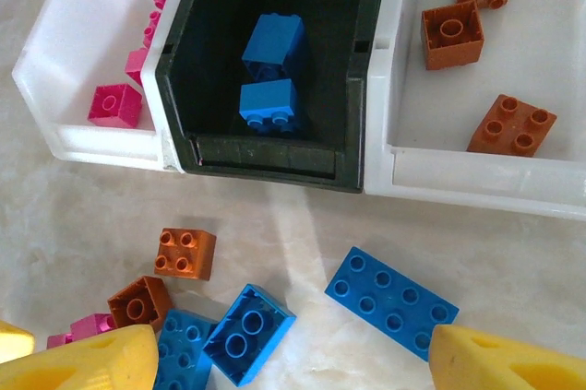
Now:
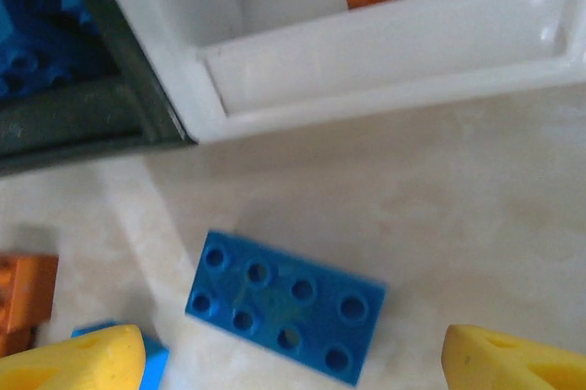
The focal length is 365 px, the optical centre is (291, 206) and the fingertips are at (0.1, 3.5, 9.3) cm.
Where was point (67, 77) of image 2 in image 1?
[290, 130]
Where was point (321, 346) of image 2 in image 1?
[414, 332]
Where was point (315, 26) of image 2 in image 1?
[462, 155]
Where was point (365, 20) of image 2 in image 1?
[489, 159]
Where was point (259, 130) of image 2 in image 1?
[406, 197]
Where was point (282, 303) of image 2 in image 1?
[394, 301]
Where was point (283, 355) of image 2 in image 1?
[384, 333]
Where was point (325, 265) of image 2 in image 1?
[422, 286]
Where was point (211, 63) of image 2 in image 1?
[397, 155]
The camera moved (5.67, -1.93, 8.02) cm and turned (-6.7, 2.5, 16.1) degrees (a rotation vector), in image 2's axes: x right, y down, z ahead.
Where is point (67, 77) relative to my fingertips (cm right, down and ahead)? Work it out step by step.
Same point in image 1: (290, 130)
Lens distortion: small
Corrected for the turn = (290, 130) rotated by (6.7, -2.5, -16.1) degrees = (246, 90)
Parallax in x = 246 - 67 = 179 px
Pixels from centre = 246 - 291 = -45 px
Depth = (focal length × move right - pixels from centre × move ahead) / parallax = (365 × 5.67 - (-45) × 8.02) / 179 = (2069.55 - (-360.9)) / 179 = 2430.45 / 179 = 13.6 cm
Right of the camera ≈ -8.5 cm
Down from the camera ≈ -4.9 cm
From the fingertips = (right, down, depth) - fingertips = (-8.5, -4.9, 13.6) - (0.1, 3.5, 9.3) = (-8.6, -8.4, 4.3) cm
Between the fingers? no
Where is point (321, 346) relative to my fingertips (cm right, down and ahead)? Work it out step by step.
Same point in image 1: (414, 332)
Lens distortion: small
Corrected for the turn = (414, 332) rotated by (6.7, -2.5, -16.1) degrees = (417, 250)
Parallax in x = 417 - 321 = 96 px
Pixels from centre = 417 - 291 = 126 px
Depth = (focal length × move right - pixels from centre × move ahead) / parallax = (365 × 5.67 - 126 × 8.02) / 96 = (2069.55 - 1010.52) / 96 = 1059.03 / 96 = 11.0 cm
Right of the camera = (x - centre x) × depth / focal length = (321 - 291) × 11.0 / 365 = 0.9 cm
Down from the camera = (y - centre y) × depth / focal length = (346 - 206) × 11.0 / 365 = 4.2 cm
From the fingertips = (right, down, depth) - fingertips = (0.9, 4.2, 11.0) - (0.1, 3.5, 9.3) = (0.8, 0.7, 1.7) cm
Between the fingers? maybe
